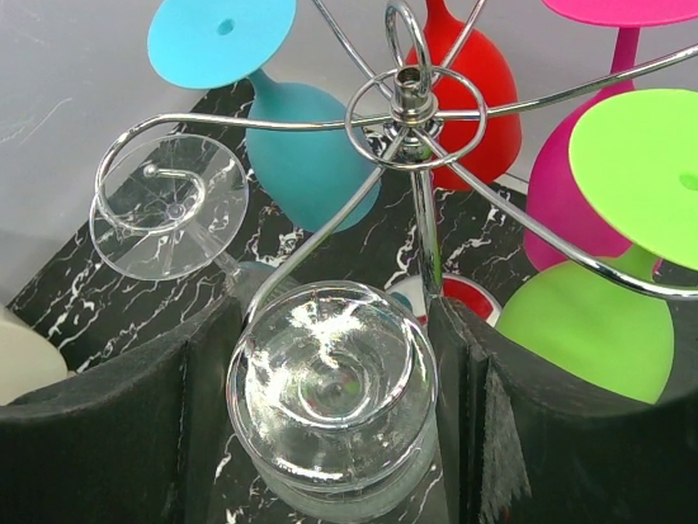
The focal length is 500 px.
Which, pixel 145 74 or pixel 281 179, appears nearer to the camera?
pixel 281 179

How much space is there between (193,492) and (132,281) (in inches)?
21.06

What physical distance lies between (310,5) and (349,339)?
50.4cm

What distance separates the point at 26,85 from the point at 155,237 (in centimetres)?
48.5

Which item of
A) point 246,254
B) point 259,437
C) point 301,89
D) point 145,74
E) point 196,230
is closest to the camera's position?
point 259,437

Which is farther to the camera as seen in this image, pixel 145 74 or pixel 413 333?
pixel 145 74

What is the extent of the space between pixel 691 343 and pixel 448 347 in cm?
43.0

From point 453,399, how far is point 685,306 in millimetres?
446

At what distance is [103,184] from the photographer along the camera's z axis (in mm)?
194

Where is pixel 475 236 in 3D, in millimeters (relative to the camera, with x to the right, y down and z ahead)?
(134, -27, 524)

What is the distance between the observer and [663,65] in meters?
0.169

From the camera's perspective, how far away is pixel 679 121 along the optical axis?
152 millimetres

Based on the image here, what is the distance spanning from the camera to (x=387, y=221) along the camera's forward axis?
1.813 ft

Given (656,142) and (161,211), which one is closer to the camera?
(656,142)

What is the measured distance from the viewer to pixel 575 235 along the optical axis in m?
0.262

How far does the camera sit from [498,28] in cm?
43.1

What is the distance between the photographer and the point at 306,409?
0.133 m

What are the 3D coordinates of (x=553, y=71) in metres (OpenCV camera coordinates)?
(0.182, -0.169, 0.431)

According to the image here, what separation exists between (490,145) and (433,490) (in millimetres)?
292

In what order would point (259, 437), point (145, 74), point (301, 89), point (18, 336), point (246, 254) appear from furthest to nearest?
point (145, 74) → point (246, 254) → point (18, 336) → point (301, 89) → point (259, 437)

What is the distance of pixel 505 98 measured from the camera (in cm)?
29.9

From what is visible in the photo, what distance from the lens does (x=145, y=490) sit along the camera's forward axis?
2.95 inches

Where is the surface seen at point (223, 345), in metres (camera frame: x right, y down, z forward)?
(-0.030, 0.020, 0.120)
